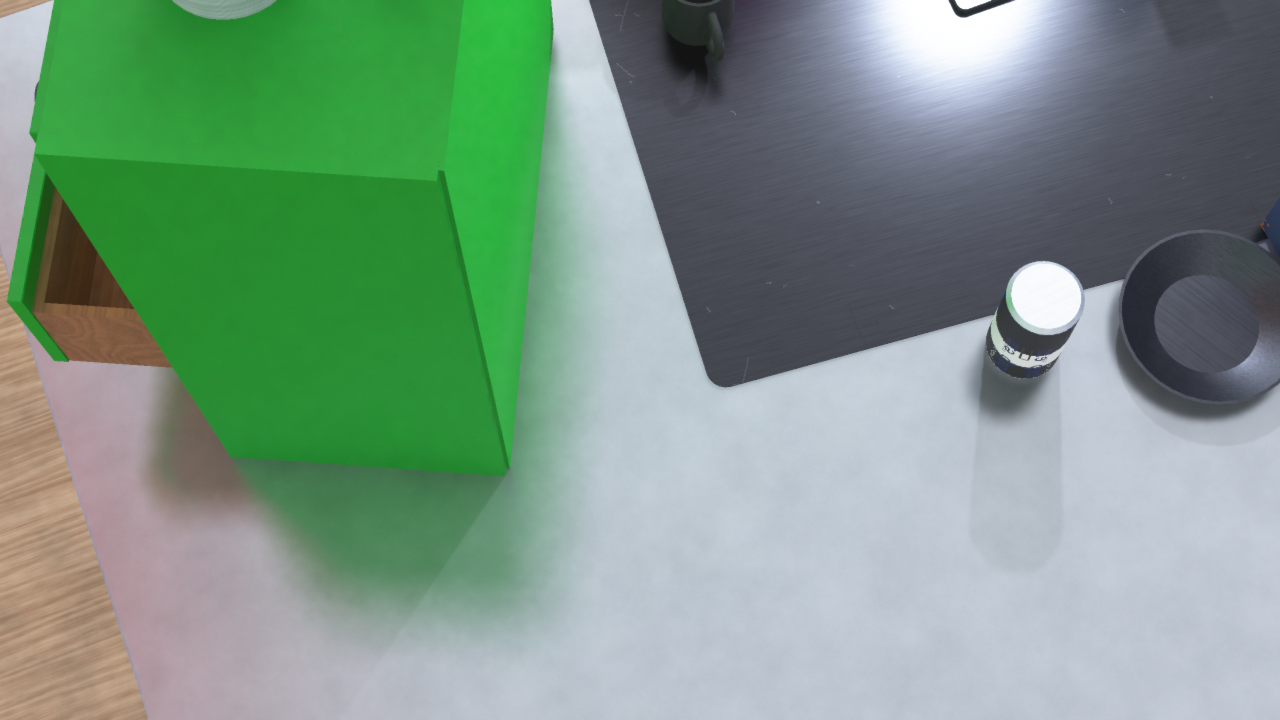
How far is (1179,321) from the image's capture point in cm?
189.3

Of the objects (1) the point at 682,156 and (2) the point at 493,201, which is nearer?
(2) the point at 493,201

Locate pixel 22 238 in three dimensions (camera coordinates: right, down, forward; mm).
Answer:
(-465, -92, 1600)

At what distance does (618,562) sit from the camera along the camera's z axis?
1.827 metres

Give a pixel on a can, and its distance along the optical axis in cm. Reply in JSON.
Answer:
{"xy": [1034, 319], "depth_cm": 176.9}

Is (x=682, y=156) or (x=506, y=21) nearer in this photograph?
(x=506, y=21)

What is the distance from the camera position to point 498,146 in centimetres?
156.7

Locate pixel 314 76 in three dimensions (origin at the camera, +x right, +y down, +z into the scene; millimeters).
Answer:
(-197, -171, 1285)

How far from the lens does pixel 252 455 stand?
1851 millimetres

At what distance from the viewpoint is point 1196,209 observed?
193.1cm

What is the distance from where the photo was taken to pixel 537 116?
188.5cm

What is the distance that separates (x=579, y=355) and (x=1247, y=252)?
604 millimetres

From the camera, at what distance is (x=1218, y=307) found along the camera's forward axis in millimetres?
1898

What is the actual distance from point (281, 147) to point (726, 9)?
0.763m

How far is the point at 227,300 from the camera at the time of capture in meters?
1.484

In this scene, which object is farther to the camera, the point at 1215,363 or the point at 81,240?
the point at 1215,363

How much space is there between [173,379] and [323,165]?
0.673m

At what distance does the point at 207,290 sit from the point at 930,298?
0.709 m
